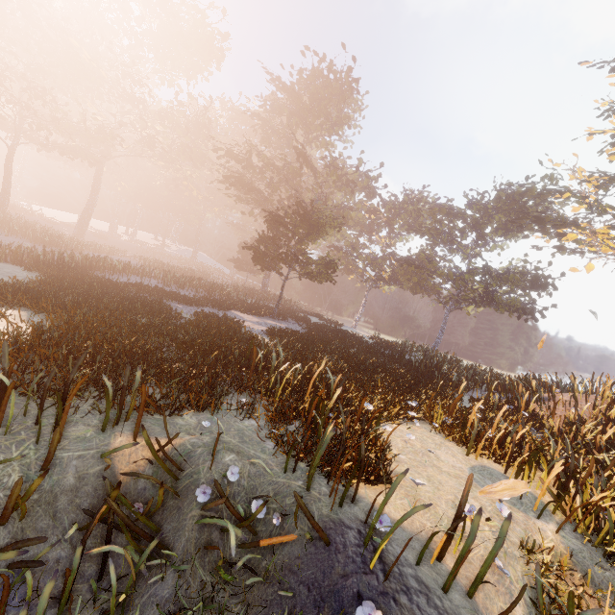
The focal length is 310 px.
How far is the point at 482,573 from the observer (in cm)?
361

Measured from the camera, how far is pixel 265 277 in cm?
3916

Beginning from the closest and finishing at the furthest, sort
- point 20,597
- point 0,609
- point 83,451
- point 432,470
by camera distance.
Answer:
point 0,609 → point 20,597 → point 83,451 → point 432,470

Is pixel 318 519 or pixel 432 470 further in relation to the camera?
pixel 432 470

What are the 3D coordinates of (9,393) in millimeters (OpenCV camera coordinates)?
(-3724, 1073, 3838)

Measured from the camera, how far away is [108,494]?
11.7 feet

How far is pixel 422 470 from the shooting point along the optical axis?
6176 millimetres

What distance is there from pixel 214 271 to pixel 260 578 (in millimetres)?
60776

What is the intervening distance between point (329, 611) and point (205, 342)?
26.5ft

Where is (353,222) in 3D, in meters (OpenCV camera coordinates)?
(6.31, -11.76, 42.53)

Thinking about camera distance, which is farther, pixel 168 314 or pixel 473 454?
pixel 168 314

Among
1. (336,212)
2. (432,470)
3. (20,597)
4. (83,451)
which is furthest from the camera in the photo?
(336,212)

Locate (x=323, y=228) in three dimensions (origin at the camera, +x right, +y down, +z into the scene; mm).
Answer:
(1148, -5740, 22266)

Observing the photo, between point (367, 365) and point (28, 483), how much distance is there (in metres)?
11.6

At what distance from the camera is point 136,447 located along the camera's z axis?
4.56 m

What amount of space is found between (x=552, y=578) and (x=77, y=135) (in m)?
50.9

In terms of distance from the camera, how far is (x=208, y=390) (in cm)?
677

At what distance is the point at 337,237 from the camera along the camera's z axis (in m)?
39.7

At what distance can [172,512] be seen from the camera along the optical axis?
4082 mm

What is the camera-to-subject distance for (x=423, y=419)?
898 centimetres

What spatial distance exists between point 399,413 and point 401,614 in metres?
5.25

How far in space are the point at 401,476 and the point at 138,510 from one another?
10.6 feet
